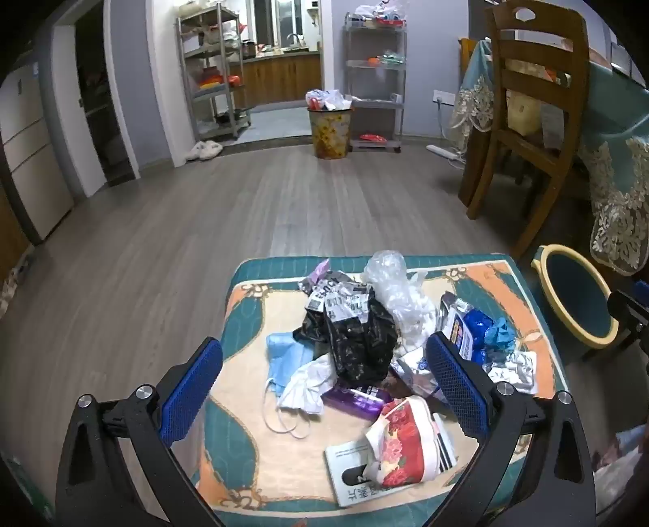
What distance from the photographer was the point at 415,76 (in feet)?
3.848

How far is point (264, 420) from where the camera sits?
237mm

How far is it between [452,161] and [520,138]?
0.876 m

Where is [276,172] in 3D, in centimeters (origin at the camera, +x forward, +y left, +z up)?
(122.3, 25.4, 49.7)

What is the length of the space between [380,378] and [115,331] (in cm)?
79.3

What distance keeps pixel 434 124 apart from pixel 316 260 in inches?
63.66

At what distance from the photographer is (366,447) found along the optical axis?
0.664 feet

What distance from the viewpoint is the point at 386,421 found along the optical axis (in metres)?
0.191

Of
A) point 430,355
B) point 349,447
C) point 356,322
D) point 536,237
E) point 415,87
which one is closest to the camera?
point 430,355

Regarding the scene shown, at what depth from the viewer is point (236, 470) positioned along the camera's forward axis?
0.192m

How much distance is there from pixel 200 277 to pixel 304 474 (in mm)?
670

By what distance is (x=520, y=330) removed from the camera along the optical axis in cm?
29.2

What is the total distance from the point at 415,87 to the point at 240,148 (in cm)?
129.2

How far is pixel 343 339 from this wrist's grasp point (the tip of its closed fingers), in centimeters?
13.2

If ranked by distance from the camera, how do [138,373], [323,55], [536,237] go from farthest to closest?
[323,55] → [536,237] → [138,373]

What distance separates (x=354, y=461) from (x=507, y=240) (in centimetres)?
97.1

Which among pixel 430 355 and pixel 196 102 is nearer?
pixel 430 355

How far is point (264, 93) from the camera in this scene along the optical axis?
2.586 m

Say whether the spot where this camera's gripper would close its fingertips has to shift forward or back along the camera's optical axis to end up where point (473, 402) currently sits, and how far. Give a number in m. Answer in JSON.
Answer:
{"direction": "back", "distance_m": 0.067}

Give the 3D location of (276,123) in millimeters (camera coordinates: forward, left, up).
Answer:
(2138, 485, 1431)

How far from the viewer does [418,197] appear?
3.309 feet

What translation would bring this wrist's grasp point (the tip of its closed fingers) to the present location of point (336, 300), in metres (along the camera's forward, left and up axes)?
(0.147, -0.013, -0.002)

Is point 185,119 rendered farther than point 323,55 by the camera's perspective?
Yes

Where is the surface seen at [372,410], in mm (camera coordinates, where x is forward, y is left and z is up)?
(231, -50, -151)

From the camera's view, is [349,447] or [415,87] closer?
[349,447]

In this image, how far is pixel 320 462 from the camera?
8.07 inches

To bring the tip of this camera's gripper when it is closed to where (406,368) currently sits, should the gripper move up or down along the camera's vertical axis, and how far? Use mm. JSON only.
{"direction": "down", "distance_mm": 70}
